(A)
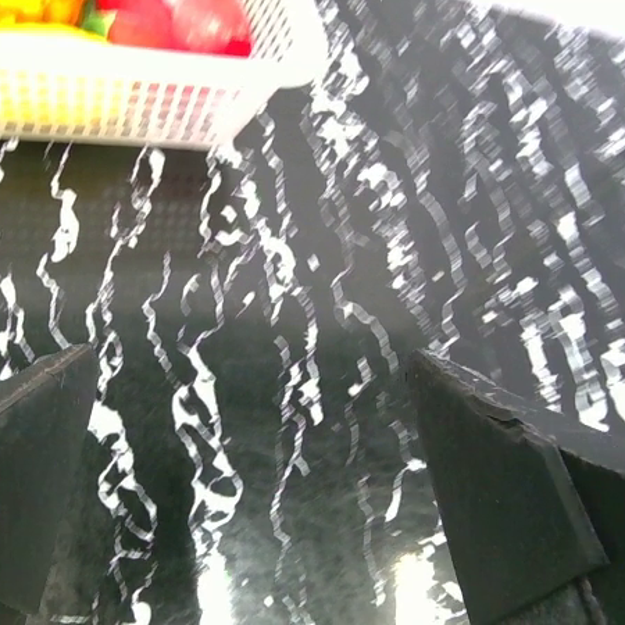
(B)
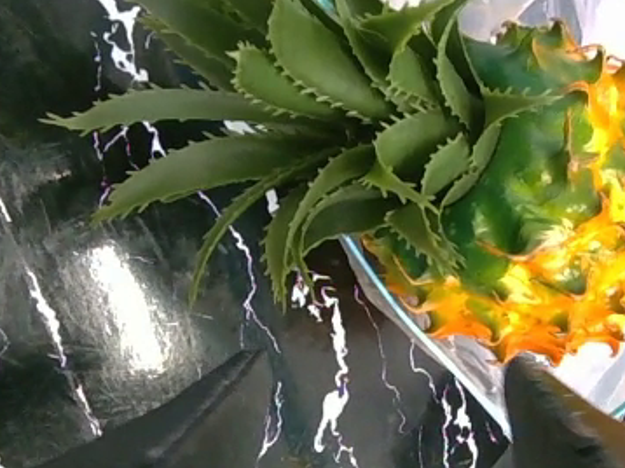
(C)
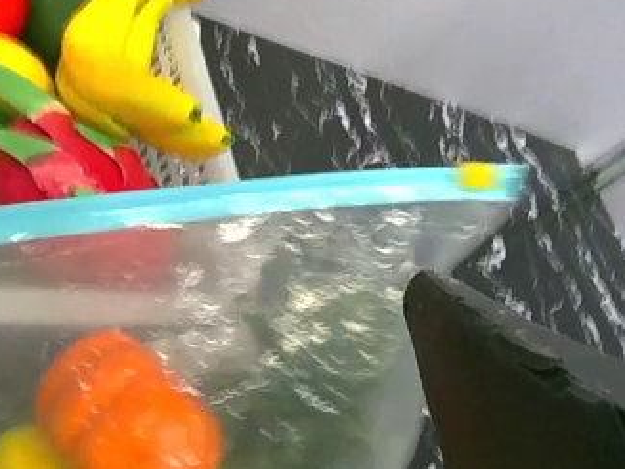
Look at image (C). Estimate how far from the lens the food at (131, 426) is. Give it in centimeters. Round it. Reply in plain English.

Around 30 cm.

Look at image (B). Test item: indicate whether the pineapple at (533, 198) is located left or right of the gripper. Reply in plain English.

right

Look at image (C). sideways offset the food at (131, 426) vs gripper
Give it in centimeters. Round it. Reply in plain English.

My estimate is 3 cm left.

